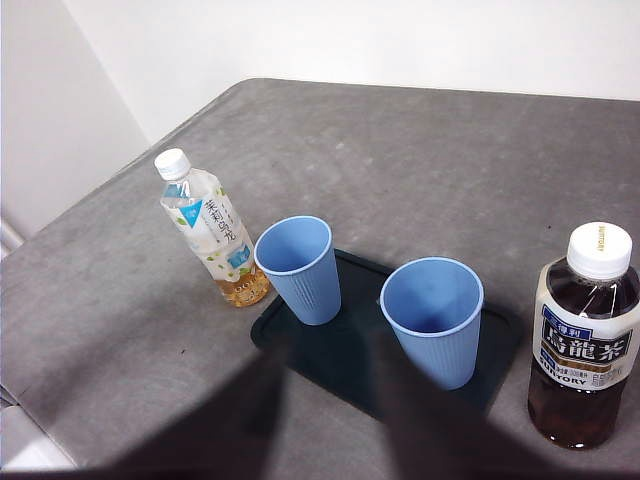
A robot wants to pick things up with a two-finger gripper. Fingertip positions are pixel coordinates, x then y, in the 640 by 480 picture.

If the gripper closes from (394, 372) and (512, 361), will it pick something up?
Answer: No

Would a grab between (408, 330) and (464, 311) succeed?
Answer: No

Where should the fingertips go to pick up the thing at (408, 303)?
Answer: [[381, 319], [488, 306]]

